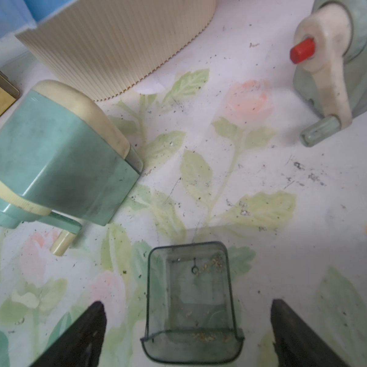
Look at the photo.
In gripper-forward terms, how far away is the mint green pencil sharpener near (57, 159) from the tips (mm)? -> 43 mm
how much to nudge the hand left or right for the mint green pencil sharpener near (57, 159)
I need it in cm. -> left 7.0 cm
